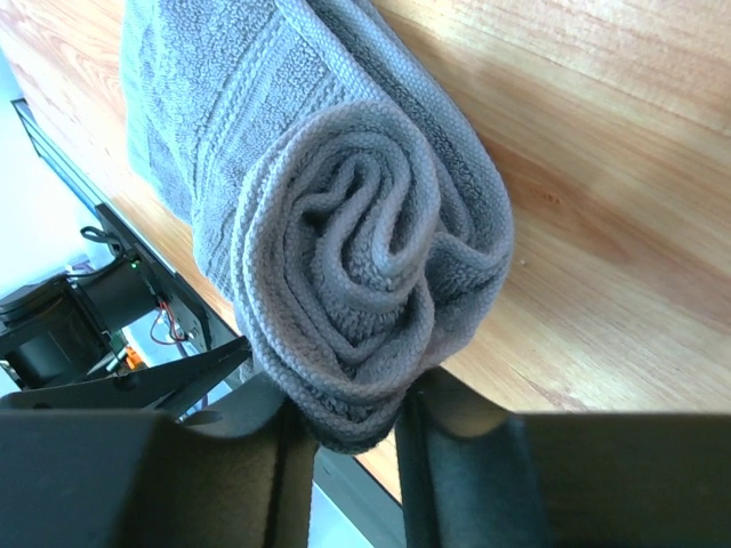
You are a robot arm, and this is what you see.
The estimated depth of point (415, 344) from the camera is 10.0 cm.
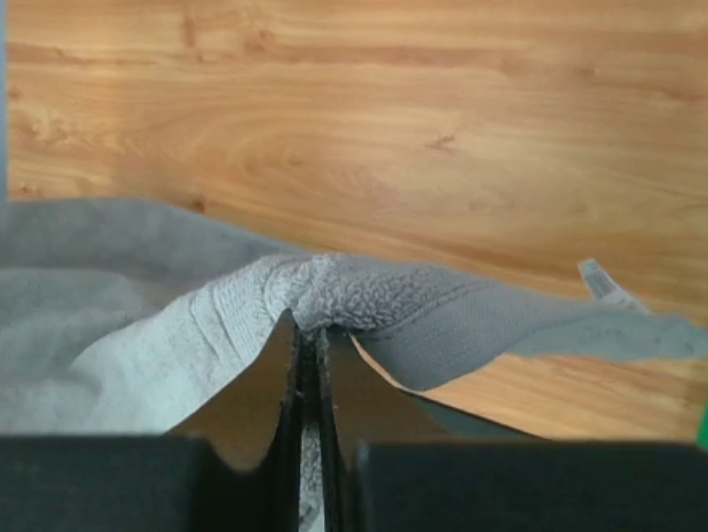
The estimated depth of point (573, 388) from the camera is 45.2 cm.
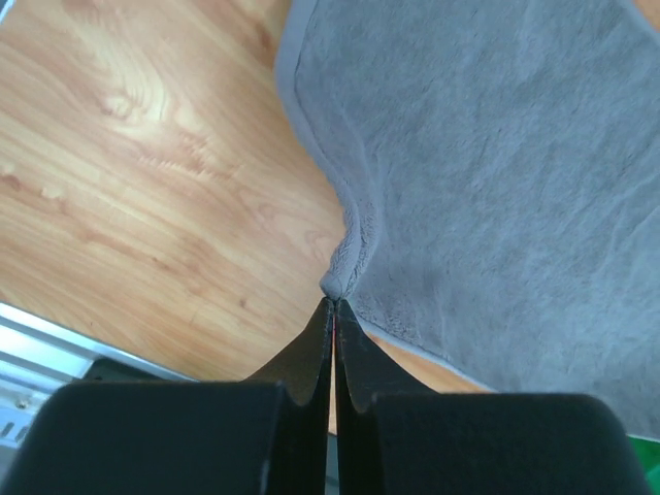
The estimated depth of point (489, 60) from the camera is 28.9 cm.
